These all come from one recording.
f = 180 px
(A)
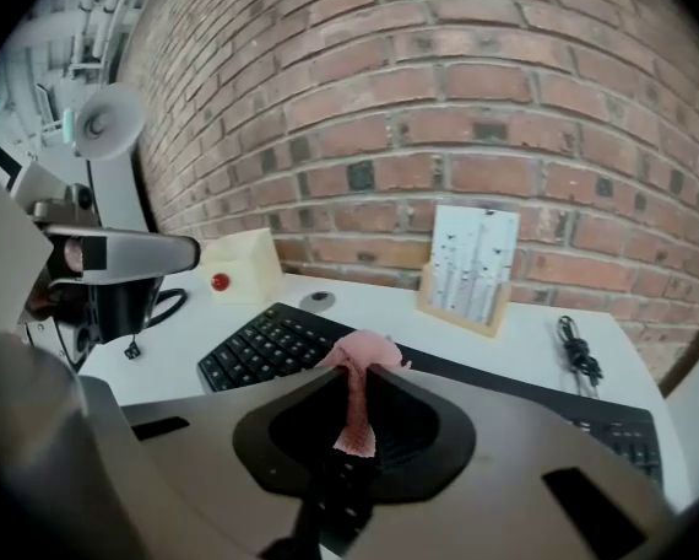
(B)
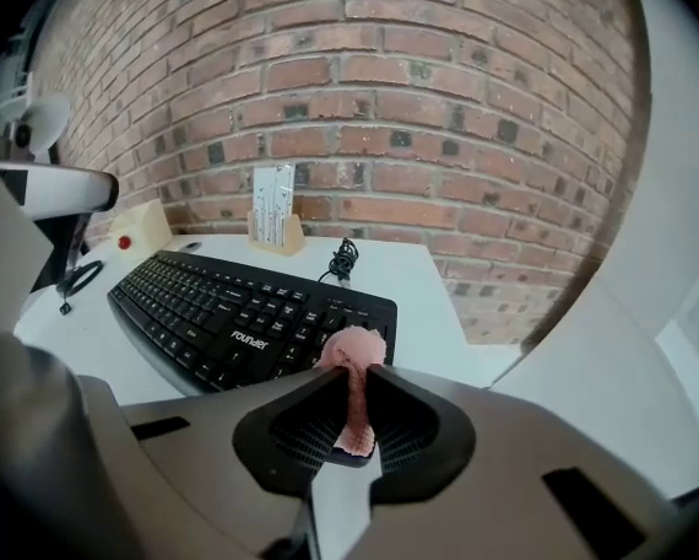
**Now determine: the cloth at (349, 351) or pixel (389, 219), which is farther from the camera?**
Pixel (389, 219)

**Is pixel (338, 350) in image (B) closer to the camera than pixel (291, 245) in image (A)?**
Yes

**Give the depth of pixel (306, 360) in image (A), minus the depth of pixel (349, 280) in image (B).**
-6.6 cm

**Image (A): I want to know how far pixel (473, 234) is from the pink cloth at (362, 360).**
17.4 cm

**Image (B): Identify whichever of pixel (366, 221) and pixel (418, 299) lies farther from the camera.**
Pixel (366, 221)

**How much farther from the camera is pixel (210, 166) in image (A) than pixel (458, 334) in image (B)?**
19.2 cm

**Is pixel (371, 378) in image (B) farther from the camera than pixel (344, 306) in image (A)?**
No

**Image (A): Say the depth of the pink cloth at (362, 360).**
10.5 cm

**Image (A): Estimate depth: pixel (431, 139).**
18.2 cm

